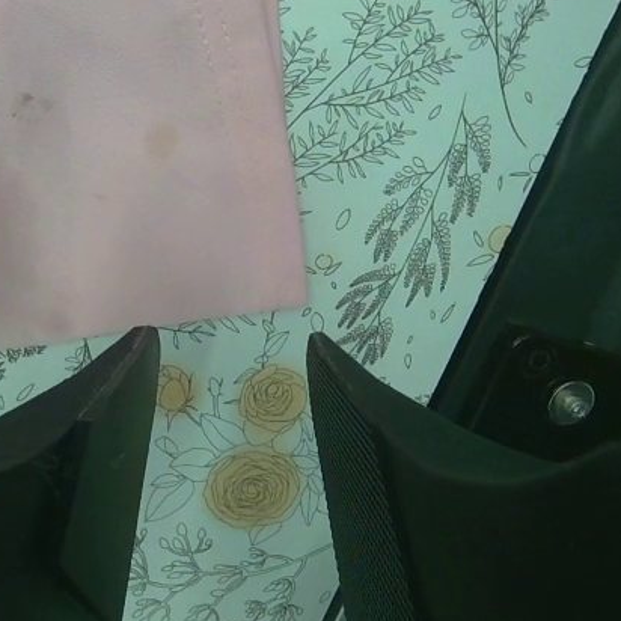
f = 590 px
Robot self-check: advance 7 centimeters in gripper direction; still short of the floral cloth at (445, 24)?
yes
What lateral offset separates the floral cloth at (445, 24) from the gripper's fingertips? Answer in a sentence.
Seen from the wrist camera, the floral cloth at (445, 24) is offset from the fingertips by 7.0 centimeters right.
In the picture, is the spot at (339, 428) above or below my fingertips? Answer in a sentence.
The spot at (339, 428) appears below the fingertips in the picture.
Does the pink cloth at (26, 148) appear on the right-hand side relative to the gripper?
no
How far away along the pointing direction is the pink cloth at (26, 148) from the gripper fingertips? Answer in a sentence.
The pink cloth at (26, 148) lies ahead of the gripper tips, along the gripper axis, by 6.8 centimeters.
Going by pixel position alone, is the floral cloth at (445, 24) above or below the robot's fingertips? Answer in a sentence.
In the frame, the floral cloth at (445, 24) is above the robot's fingertips.
